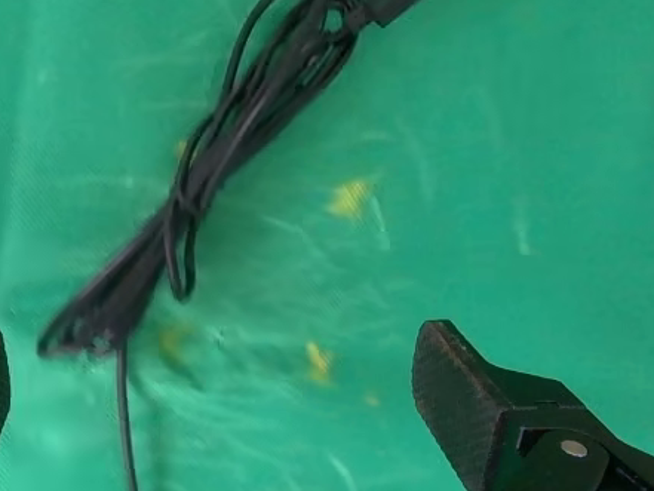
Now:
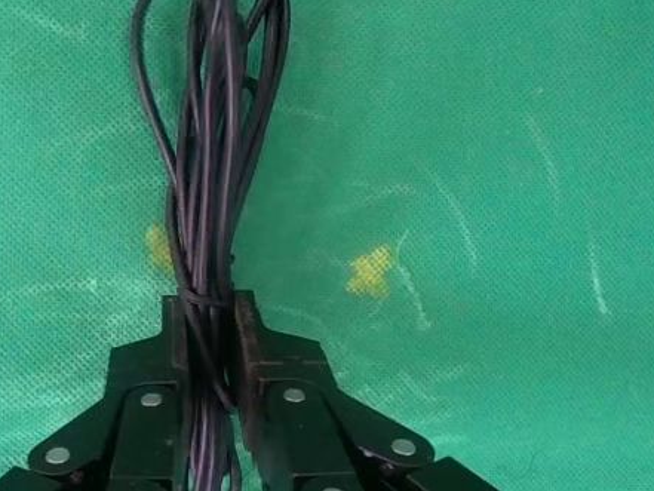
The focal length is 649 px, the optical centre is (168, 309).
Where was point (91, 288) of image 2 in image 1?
[128, 185]
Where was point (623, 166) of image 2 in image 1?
[550, 139]
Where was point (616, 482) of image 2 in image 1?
hidden
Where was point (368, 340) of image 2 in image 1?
[341, 254]
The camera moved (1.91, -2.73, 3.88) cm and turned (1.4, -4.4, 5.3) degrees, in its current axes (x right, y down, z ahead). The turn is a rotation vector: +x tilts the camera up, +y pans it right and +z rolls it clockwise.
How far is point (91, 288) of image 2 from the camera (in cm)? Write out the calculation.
In image 1: (128, 185)
Lens distortion: small
With the camera's turn undone = (128, 185) rotated by (-1.4, 4.4, -5.3) degrees = (167, 204)
Disparity in y = 204 - 288 = -84 px
Pixels from centre = 204 - 309 = -105 px
Depth = (focal length * move down - pixels from centre * move ahead) / disparity = (649 * (-2.73) - (-105) * 3.88) / (-84) = (-1771.77 - (-407.4)) / (-84) = -1364.37 / (-84) = 16.2 cm
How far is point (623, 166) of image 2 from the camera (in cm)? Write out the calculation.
In image 1: (550, 139)
Lens distortion: small
With the camera's turn undone = (550, 139) rotated by (-1.4, 4.4, -5.3) degrees = (600, 110)
Disparity in y = 110 - 166 = -56 px
Pixels from centre = 110 - 309 = -199 px
Depth = (focal length * move down - pixels from centre * move ahead) / disparity = (649 * (-2.73) - (-199) * 3.88) / (-56) = (-1771.77 - (-772.12)) / (-56) = -999.65 / (-56) = 17.9 cm
